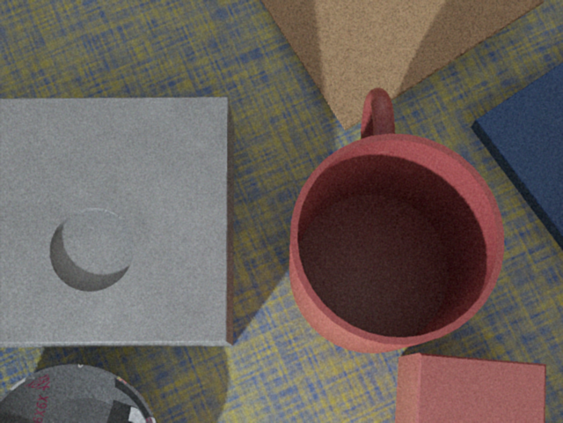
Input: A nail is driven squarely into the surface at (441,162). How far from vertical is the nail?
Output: 90 deg
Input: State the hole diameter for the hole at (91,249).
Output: 4 centimetres
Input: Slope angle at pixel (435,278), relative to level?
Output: 0 deg
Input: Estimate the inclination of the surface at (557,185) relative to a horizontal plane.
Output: 0 deg
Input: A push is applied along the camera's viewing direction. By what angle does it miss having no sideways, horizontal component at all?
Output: 12 deg
